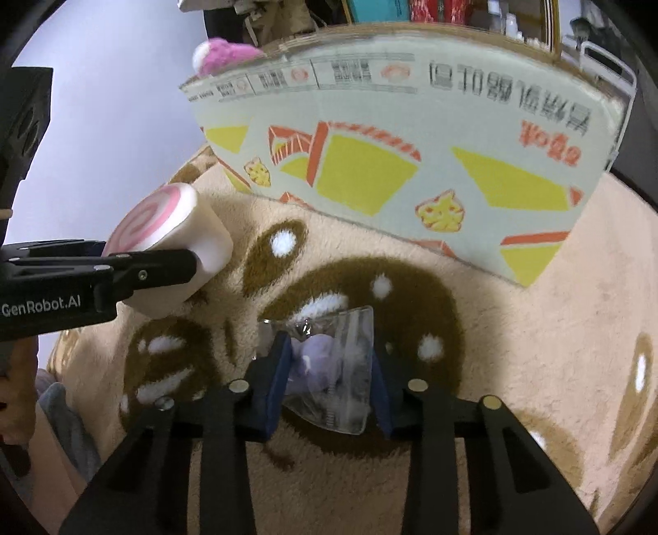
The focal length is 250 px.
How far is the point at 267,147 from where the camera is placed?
13.5 cm

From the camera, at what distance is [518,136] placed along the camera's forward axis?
5.5cm

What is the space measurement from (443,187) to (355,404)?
0.10 metres

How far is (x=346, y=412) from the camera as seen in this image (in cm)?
10.3

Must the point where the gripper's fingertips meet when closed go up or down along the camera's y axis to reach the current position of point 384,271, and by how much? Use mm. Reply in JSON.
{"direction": "up", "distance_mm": 38}

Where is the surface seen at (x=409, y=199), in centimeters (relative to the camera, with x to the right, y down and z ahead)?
(3.7, -3.4, 10.8)

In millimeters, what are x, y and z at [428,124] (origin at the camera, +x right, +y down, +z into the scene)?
(34, -51, 71)

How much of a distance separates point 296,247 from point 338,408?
0.10 metres

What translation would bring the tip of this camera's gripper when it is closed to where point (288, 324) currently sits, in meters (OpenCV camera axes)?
(-0.022, -0.009, 0.006)

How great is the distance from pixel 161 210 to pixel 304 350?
4.08 inches

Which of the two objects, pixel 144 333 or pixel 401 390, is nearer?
pixel 401 390

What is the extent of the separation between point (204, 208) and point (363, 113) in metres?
0.09

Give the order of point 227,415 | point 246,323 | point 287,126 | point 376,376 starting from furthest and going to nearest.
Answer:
point 246,323 > point 287,126 > point 376,376 > point 227,415

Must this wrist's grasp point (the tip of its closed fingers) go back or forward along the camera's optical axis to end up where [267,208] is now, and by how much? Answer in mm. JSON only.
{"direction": "forward", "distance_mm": 55}

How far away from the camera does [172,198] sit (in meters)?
0.11

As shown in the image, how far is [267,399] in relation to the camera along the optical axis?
73mm

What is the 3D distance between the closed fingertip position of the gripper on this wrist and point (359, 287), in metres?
0.03

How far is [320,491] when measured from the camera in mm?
88

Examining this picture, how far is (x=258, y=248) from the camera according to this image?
0.17 meters

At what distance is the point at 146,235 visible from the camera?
0.10 m

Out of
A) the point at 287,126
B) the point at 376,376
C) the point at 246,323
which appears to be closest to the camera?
the point at 376,376

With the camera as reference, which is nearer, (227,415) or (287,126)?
(227,415)

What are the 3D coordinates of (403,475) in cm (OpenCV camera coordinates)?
(3.4, 9.2, 8.4)

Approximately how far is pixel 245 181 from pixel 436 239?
0.15 m

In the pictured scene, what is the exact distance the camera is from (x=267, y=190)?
179 millimetres

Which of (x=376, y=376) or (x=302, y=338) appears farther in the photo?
(x=302, y=338)

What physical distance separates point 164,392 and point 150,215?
0.375 ft
